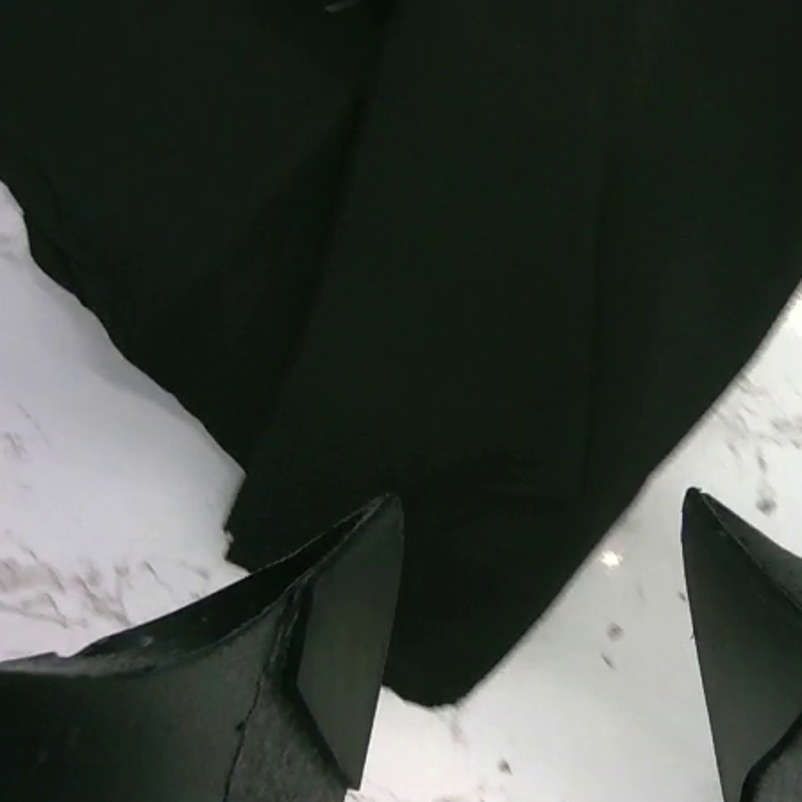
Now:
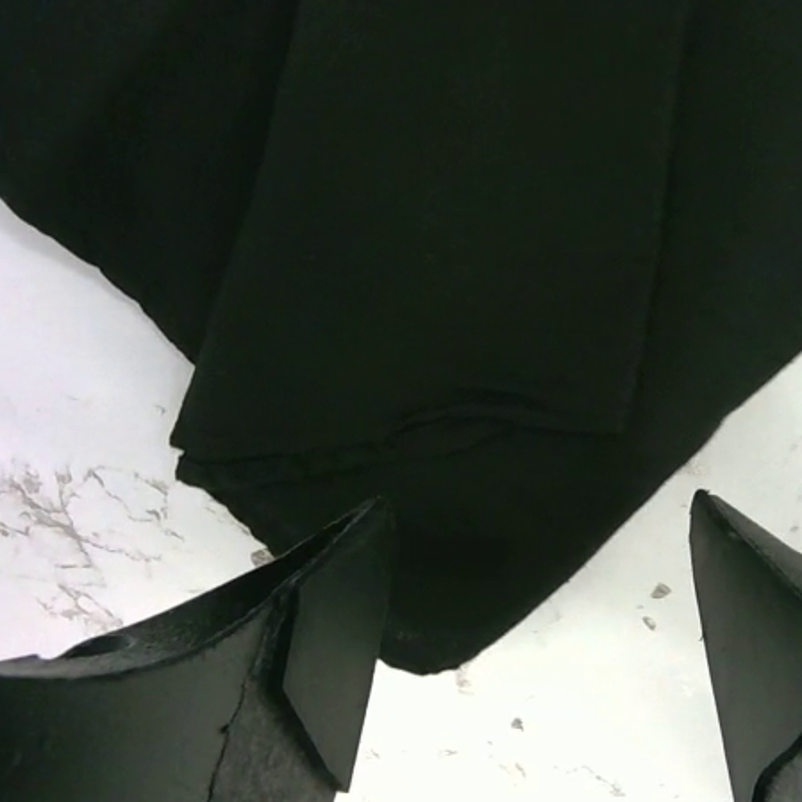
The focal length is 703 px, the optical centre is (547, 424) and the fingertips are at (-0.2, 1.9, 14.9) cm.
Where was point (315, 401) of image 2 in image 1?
[342, 487]
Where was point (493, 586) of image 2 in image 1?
[481, 629]
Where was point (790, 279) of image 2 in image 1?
[683, 374]
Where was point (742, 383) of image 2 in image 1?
[658, 451]
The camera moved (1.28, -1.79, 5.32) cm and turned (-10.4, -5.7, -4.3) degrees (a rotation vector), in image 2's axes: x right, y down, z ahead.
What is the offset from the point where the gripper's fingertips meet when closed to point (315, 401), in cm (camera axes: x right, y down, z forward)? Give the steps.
In image 1: (342, 487)
Lens distortion: small
Without the rotation = (342, 487) rotated by (10.4, 5.7, 4.3) degrees = (416, 346)
Disparity in x = 416 − 315 = 101 px
Pixels from centre = 416 − 547 = -131 px
Depth = (focal length × move right − pixels from centre × move ahead) ÷ disparity = (703 × 1.28 − (-131) × 5.32) ÷ 101 = (899.84 − (-696.92)) ÷ 101 = 1596.76 ÷ 101 = 15.8 cm
Right of the camera = (x − centre x) × depth ÷ focal length = (315 − 547) × 15.8 ÷ 703 = -5.2 cm
Down from the camera = (y − centre y) × depth ÷ focal length = (401 − 424) × 15.8 ÷ 703 = -0.5 cm
Offset = (right, down, depth) − fingertips = (-5.2, -0.5, 15.8) − (-0.2, 1.9, 14.9) = (-5.0, -2.4, 0.9) cm
Would the fingertips close on that exact spot? no
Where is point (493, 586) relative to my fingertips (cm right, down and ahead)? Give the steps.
In image 1: (481, 629)
Lens distortion: small
Without the rotation = (481, 629) rotated by (10.4, 5.7, 4.3) degrees = (542, 493)
Disparity in y = 493 − 586 = -93 px
Pixels from centre = 493 − 424 = 69 px
Depth = (focal length × move down − pixels from centre × move ahead) ÷ disparity = (703 × (-1.79) − 69 × 5.32) ÷ (-93) = (-1258.37 − 367.08) ÷ (-93) = -1625.45 ÷ (-93) = 17.5 cm
Right of the camera = (x − centre x) × depth ÷ focal length = (493 − 547) × 17.5 ÷ 703 = -1.3 cm
Down from the camera = (y − centre y) × depth ÷ focal length = (586 − 424) × 17.5 ÷ 703 = 4.0 cm
Offset = (right, down, depth) − fingertips = (-1.3, 4.0, 17.5) − (-0.2, 1.9, 14.9) = (-1.1, 2.1, 2.6) cm
Would the fingertips close on that exact spot? no
